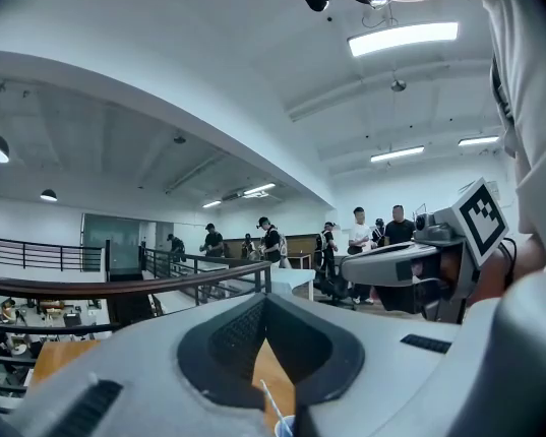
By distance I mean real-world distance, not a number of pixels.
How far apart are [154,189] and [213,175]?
2.936 m

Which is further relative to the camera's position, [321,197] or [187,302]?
[321,197]

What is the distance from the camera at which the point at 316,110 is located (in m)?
2.363

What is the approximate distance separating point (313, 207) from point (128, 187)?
7.112m

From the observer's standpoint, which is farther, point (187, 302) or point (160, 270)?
point (160, 270)

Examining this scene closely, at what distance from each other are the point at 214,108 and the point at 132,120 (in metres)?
2.646

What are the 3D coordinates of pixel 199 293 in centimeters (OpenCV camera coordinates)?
(-133.3, 138.8, 247.4)

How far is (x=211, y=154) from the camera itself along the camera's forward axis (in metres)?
3.787

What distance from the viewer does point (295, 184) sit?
2.662 m

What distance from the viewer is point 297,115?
8.477 feet

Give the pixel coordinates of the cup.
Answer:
[286,429]

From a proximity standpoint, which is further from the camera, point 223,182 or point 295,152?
point 223,182

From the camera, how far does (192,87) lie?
98.8cm

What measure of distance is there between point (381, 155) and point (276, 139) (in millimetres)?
2644

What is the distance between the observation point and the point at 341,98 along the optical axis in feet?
6.956

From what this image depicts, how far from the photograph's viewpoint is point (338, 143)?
143.58 inches

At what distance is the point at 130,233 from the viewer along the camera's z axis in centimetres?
488.6

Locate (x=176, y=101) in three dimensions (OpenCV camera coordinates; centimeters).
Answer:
(-72.6, -90.8, 87.0)
